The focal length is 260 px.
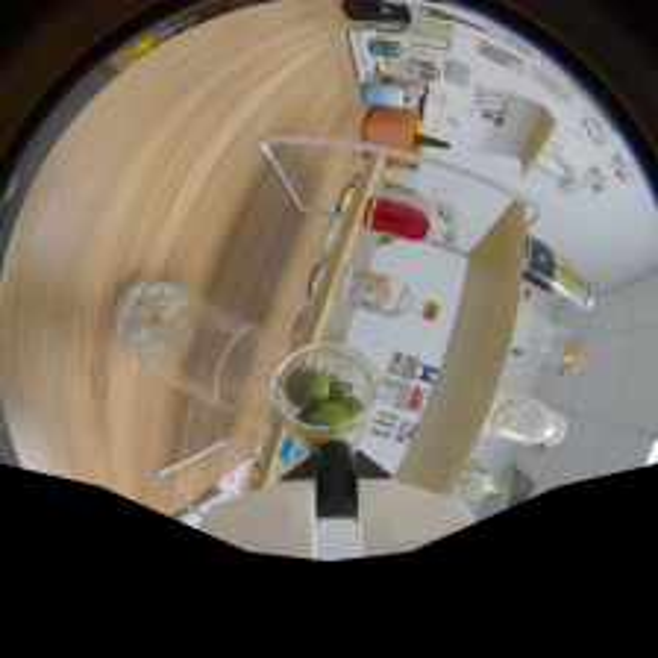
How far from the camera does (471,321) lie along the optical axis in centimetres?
29.2

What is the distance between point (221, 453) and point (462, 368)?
0.467m

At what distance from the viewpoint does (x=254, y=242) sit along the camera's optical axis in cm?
34.9

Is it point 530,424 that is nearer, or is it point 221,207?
point 530,424

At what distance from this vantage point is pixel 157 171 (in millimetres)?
149

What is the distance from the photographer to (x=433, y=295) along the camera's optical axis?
196.2 centimetres

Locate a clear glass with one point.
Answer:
[192, 351]

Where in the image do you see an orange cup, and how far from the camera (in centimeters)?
[389, 127], 53.0 centimeters

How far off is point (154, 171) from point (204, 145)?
0.215 feet

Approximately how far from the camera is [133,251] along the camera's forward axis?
0.541 ft

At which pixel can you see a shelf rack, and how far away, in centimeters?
[492, 315], 22.6 centimeters

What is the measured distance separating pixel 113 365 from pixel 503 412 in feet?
1.224

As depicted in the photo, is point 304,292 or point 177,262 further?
point 304,292

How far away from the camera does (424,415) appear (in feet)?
1.185

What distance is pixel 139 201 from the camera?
14.7 centimetres

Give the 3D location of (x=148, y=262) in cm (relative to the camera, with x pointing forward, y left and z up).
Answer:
(18.7, 16.6, 6.3)

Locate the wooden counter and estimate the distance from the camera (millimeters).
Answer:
(163, 163), 149 millimeters

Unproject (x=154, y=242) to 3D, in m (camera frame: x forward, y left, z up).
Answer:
(0.184, 0.160, 0.081)

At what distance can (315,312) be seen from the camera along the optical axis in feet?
0.719

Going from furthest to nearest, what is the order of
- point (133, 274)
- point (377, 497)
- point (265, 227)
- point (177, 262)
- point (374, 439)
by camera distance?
1. point (374, 439)
2. point (265, 227)
3. point (177, 262)
4. point (133, 274)
5. point (377, 497)

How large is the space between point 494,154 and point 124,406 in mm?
1366
